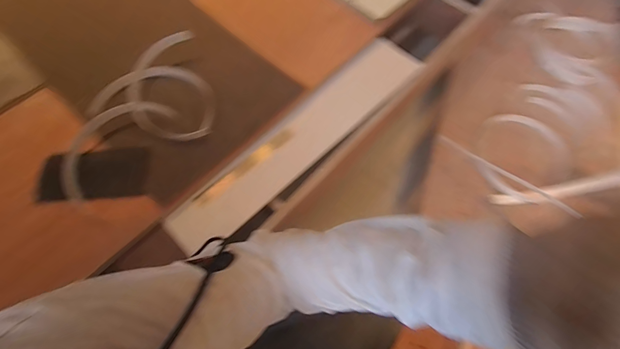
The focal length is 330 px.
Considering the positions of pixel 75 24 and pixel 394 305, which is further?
pixel 75 24

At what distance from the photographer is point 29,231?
558 mm

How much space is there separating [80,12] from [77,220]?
84.7cm

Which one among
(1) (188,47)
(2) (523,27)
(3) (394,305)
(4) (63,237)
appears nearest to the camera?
(3) (394,305)

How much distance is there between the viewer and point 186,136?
61.7 centimetres

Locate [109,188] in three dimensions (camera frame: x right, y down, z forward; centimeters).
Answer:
(-35.4, 2.5, 58.8)

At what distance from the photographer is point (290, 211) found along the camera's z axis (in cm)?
63.7

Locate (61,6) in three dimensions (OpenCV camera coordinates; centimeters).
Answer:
(-75.4, -50.9, 101.1)

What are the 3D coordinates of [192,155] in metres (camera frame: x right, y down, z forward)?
(-0.220, -0.035, 0.626)

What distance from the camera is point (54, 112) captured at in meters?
0.665

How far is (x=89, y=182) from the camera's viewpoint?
1.931ft

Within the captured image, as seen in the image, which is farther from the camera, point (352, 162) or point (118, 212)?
point (352, 162)

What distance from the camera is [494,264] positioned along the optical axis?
0.184m

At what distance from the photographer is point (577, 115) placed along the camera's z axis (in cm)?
88.2

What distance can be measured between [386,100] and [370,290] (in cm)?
54.4

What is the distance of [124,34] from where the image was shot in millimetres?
1196

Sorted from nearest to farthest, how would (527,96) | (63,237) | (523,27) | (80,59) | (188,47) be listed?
(63,237) → (188,47) → (527,96) → (523,27) → (80,59)

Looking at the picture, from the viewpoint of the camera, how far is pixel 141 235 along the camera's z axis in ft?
1.895

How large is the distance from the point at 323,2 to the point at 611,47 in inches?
38.76

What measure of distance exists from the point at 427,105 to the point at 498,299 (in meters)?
0.973

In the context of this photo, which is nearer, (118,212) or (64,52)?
(118,212)

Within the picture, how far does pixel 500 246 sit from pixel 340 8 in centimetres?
75.4

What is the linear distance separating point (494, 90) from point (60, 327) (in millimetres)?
1054
